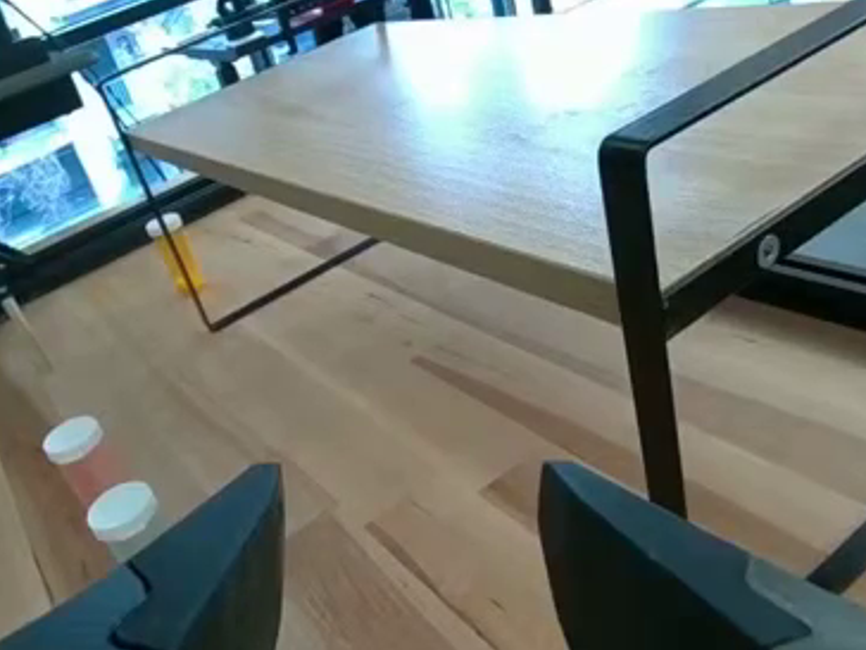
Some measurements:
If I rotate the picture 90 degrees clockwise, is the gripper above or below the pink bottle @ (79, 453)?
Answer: below
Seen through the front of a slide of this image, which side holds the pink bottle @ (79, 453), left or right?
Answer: left
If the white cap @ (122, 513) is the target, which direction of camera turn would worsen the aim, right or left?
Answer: right
